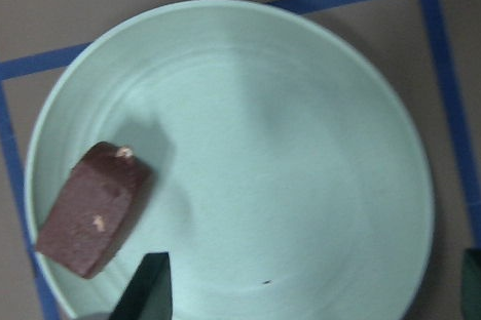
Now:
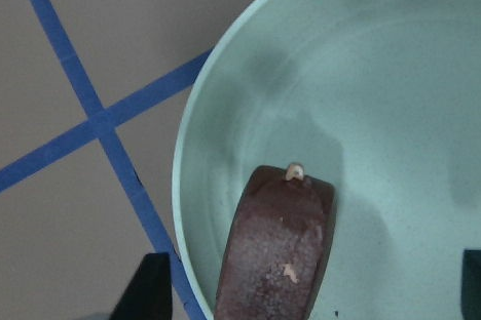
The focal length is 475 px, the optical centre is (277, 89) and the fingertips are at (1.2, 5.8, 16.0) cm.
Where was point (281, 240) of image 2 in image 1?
[98, 198]
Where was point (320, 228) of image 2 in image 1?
[129, 196]
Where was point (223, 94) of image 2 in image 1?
[91, 80]
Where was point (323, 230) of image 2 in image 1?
[131, 198]
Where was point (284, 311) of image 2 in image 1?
[87, 249]
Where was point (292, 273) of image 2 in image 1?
[100, 224]
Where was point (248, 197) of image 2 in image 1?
[82, 161]
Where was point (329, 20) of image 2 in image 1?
[188, 47]
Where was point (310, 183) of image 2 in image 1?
[133, 162]
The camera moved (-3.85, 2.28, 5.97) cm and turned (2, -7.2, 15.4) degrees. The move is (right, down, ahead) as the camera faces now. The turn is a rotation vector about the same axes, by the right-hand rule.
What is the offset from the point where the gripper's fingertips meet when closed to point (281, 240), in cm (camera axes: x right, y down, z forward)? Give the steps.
Match in image 1: (98, 198)
Lens distortion: small
Corrected for the turn = (98, 198) rotated by (-2, 7.2, -15.4) degrees = (197, 246)
Parallax in x = 197 - 281 = -84 px
Pixels from centre = 197 - 277 = -80 px
Depth = (focal length * move right - pixels from centre * move ahead) / parallax = (475 * (-3.85) - (-80) * 5.97) / (-84) = (-1828.75 - (-477.6)) / (-84) = -1351.15 / (-84) = 16.1 cm
Right of the camera = (x - centre x) * depth / focal length = (281 - 277) * 16.1 / 475 = 0.1 cm
Down from the camera = (y - centre y) * depth / focal length = (240 - 89) * 16.1 / 475 = 5.1 cm
Offset = (right, down, depth) - fingertips = (0.1, 5.1, 16.1) - (1.2, 5.8, 16.0) = (-1.1, -0.7, 0.1) cm
Between the fingers? yes
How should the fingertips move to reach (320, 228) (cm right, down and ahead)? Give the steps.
Match in image 1: (129, 196)
Lens distortion: small
Corrected for the turn = (129, 196) rotated by (-2, 7.2, -15.4) degrees = (225, 237)
Parallax in x = 225 - 320 = -95 px
Pixels from centre = 225 - 277 = -52 px
Depth = (focal length * move right - pixels from centre * move ahead) / parallax = (475 * (-3.85) - (-52) * 5.97) / (-95) = (-1828.75 - (-310.44)) / (-95) = -1518.31 / (-95) = 16.0 cm
Right of the camera = (x - centre x) * depth / focal length = (320 - 277) * 16.0 / 475 = 1.4 cm
Down from the camera = (y - centre y) * depth / focal length = (228 - 89) * 16.0 / 475 = 4.7 cm
Offset = (right, down, depth) - fingertips = (1.4, 4.7, 16.0) - (1.2, 5.8, 16.0) = (0.2, -1.1, 0.0) cm
Between the fingers? maybe
